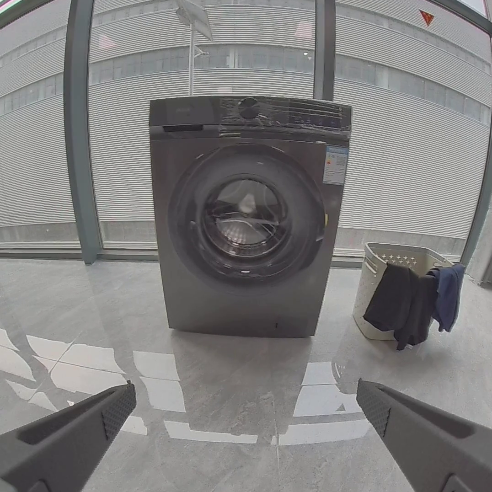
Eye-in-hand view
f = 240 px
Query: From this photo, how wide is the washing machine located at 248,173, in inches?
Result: Around 22.8 inches
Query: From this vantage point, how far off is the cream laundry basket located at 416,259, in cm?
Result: Around 97.2 centimeters
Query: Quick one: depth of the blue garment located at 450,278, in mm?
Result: Around 709 millimeters
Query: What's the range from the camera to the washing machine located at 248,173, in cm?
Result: Around 66.3 centimeters
